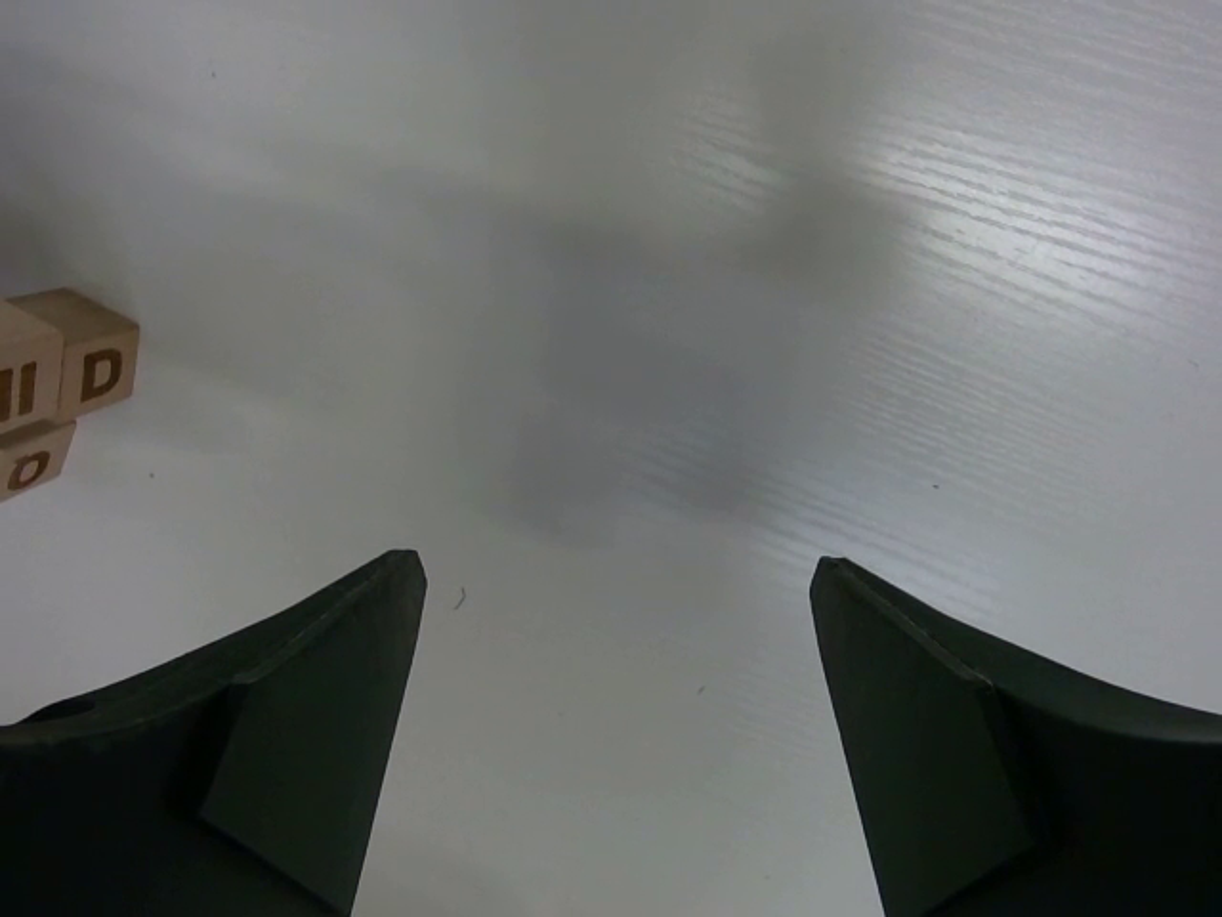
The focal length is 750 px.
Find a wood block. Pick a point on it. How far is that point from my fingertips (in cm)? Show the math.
Where the fingertips would meet: at (610, 577), depth ≈ 14.9 cm
Wood block: at (100, 339), depth ≈ 24.1 cm
Forward = object depth − fingertip depth = 24.1 − 14.9 = 9.2 cm
Right of the fingertips ≈ -16.8 cm
Down from the fingertips ≈ -6.3 cm
Distance = √(forward² + right² + down²) = √(9.2² + (-16.8)² + (-6.3)²) = 20.2 cm
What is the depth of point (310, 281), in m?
0.234
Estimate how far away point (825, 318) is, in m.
0.204
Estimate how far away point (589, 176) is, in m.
0.203
